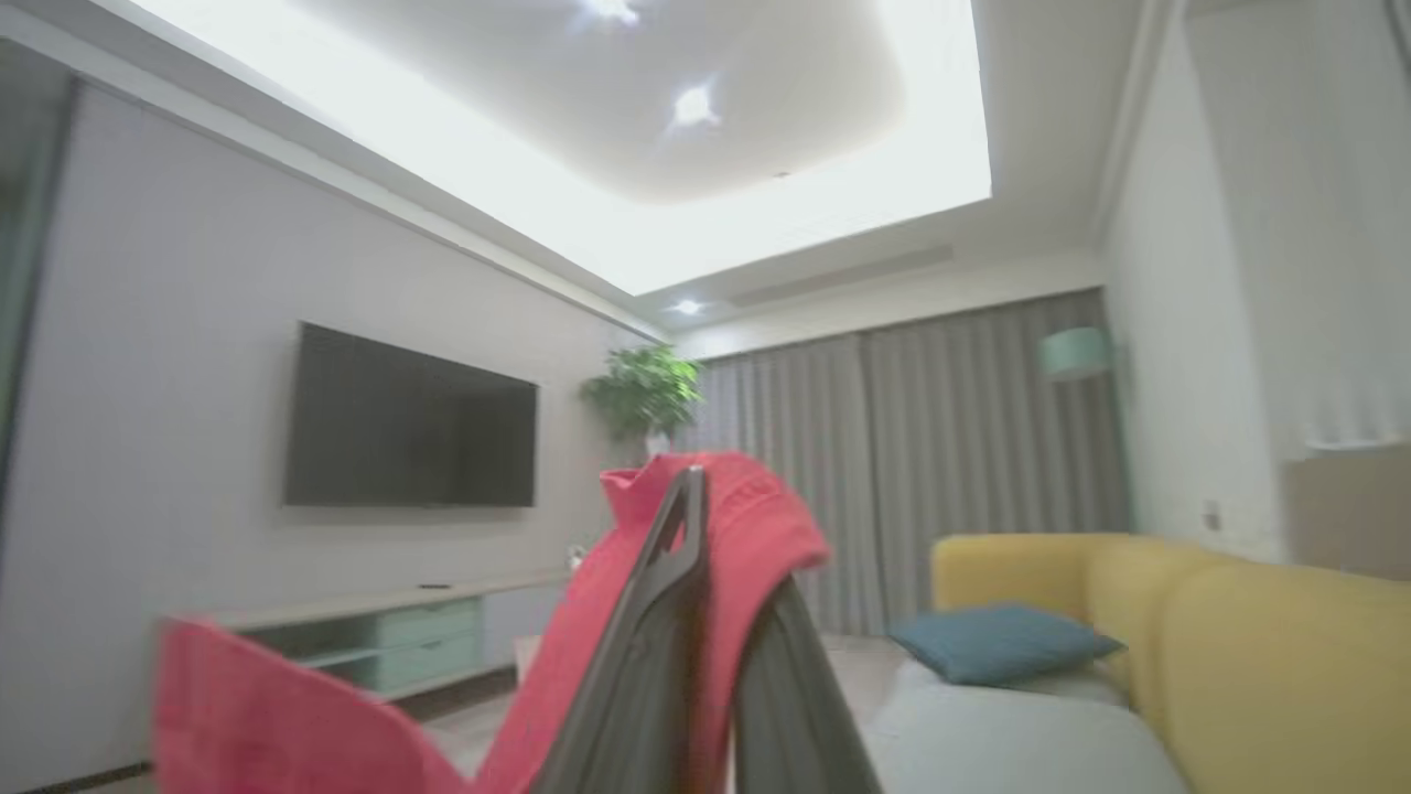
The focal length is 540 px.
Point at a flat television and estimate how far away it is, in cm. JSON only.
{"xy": [411, 417], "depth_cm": 246.3}
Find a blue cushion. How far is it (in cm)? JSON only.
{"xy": [999, 646], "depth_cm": 142.4}
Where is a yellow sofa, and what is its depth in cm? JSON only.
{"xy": [1269, 662], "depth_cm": 65.9}
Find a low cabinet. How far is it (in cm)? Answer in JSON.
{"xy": [386, 633], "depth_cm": 204.4}
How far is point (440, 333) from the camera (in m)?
2.75
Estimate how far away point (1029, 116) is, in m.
2.25
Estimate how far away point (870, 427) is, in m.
3.74
